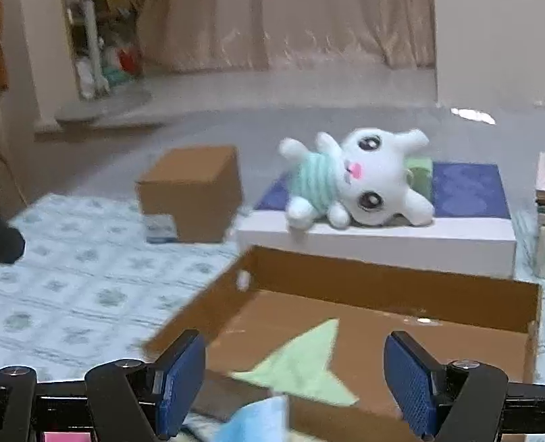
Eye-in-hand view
<question>State how much farther from the camera the surface at (x=397, y=116) is than the surface at (x=275, y=288). (in cm) Roughly is fine.</question>
<answer>63</answer>
<question>The surface at (x=275, y=288) is how far from the surface at (x=261, y=405)? (in cm) Roughly is fine.</question>
<answer>28</answer>
<question>Give the 3D distance separating the surface at (x=169, y=156) and the surface at (x=267, y=179). (in cm) Roughly is fine.</question>
<answer>21</answer>
<question>Depth estimate for the surface at (x=169, y=156), please. (in cm) Roughly is fine.</question>
<answer>84</answer>
